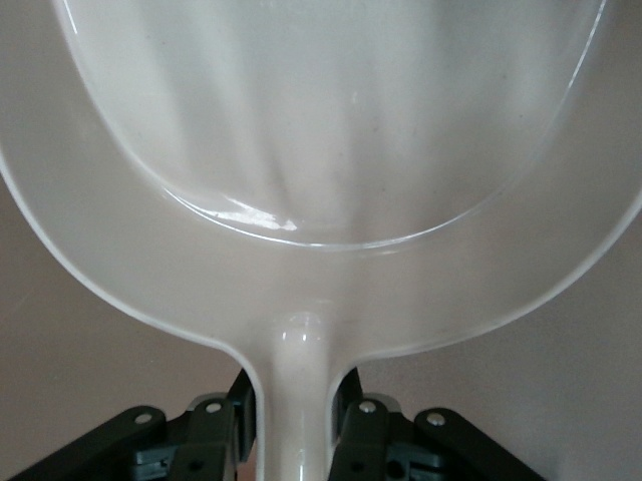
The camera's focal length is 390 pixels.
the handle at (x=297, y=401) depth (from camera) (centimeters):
13.8
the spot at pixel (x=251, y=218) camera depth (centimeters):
18.3
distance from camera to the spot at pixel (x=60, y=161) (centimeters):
14.6
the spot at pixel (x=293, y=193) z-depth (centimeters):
17.7
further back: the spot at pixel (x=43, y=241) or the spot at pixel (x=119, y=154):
spot at pixel (x=119, y=154)
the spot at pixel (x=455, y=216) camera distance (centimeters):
17.3
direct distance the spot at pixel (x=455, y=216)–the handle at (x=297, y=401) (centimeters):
10.3
